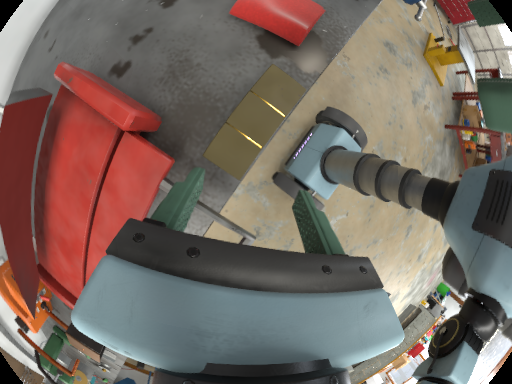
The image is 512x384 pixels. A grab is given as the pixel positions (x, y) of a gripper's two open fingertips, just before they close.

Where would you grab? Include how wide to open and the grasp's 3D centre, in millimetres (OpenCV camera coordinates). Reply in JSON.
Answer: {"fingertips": [[230, 101], [279, 137]], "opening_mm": 83, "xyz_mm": [-1, -97, 230]}

